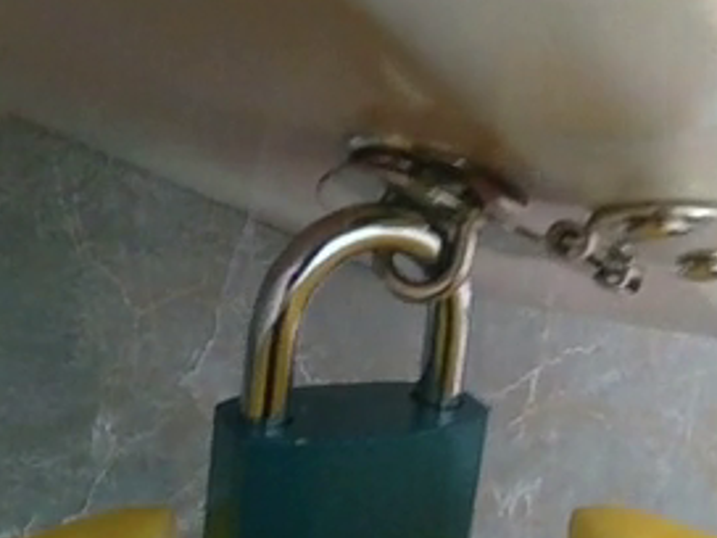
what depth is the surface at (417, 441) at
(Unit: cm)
Around 9.1 cm.
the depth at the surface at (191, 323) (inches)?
About 5.9 in from the camera.
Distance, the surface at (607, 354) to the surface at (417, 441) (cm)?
About 24.5 cm.
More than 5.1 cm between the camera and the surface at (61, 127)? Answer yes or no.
yes
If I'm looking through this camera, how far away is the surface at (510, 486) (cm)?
Roughly 26.9 cm.
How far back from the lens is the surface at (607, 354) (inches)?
Maybe 12.8 in.
